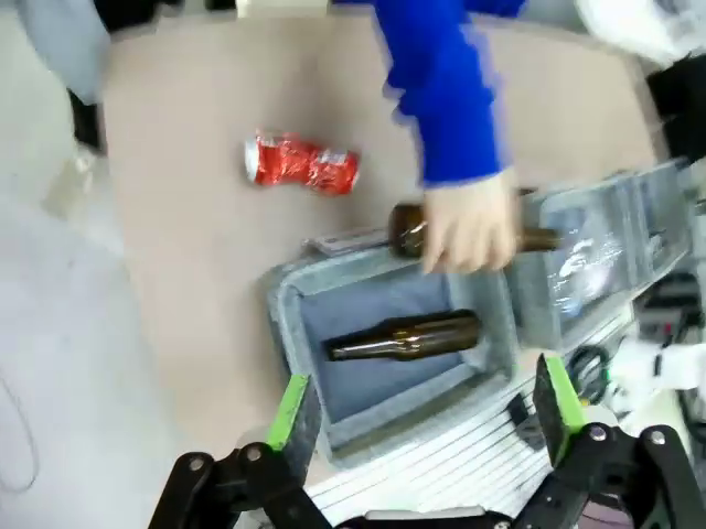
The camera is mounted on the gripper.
In this image, the depth of the point at column 403, row 284 is roughly five hundred millimetres.
The point at column 372, row 174 and the point at column 209, row 353 differ in depth, and the closer of them is the point at column 209, row 353.
Of the pair the red crushed can seen at column 303, row 166 and the point at column 115, row 490, the one farther out is the point at column 115, row 490.
From the viewpoint of this photo, the point at column 457, row 446 is six hundred ninety-three millimetres away.
The depth offset of the point at column 436, row 362 relative to the point at column 179, row 403 is one hundred twenty-two millimetres.
